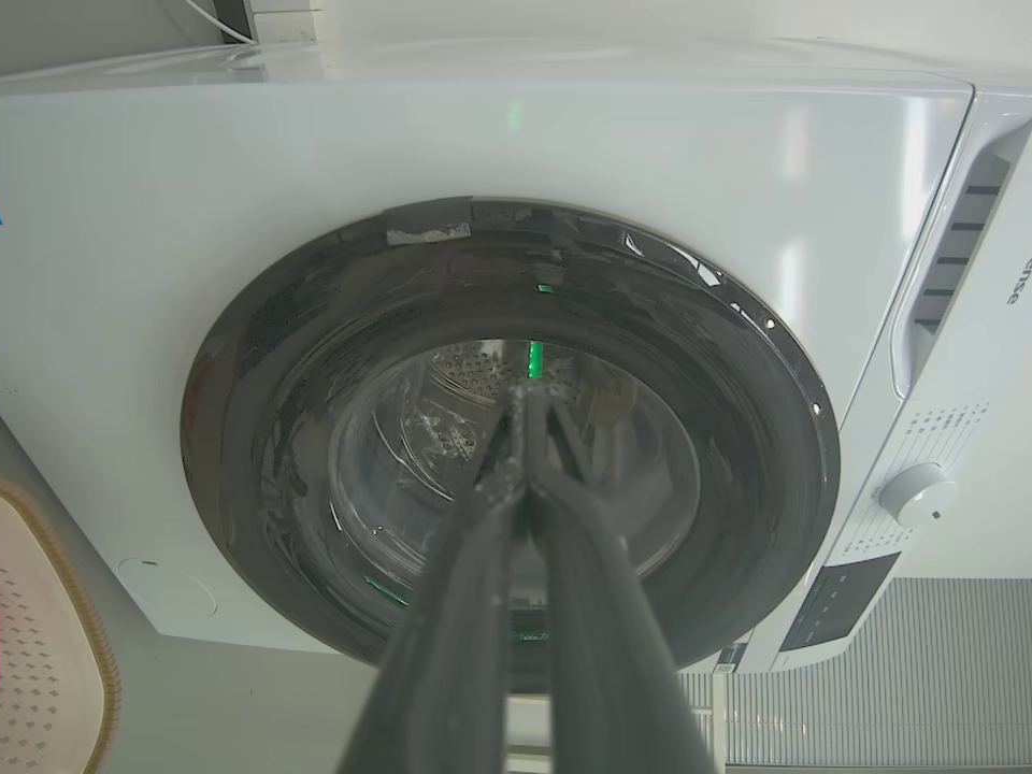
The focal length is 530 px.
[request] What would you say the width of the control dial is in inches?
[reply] 2.2 in
